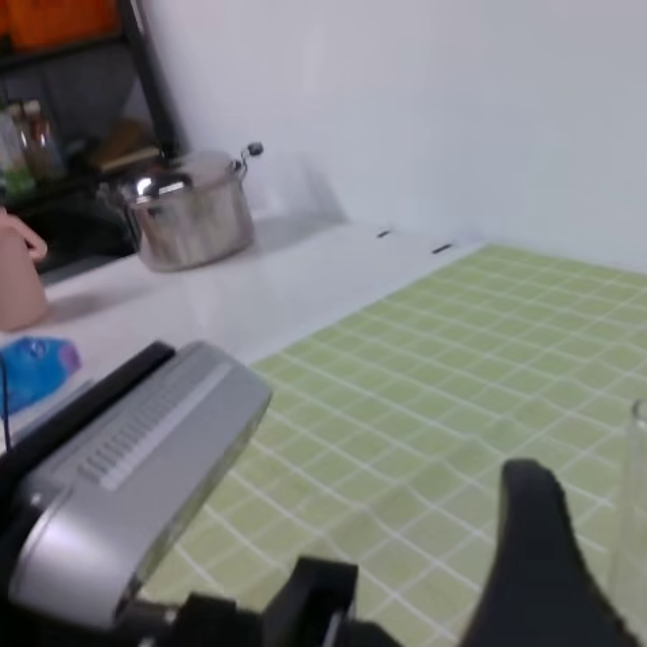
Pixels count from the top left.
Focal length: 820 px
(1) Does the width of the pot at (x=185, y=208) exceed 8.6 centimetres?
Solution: Yes.
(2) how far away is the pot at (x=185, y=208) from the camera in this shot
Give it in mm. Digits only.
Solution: 1276
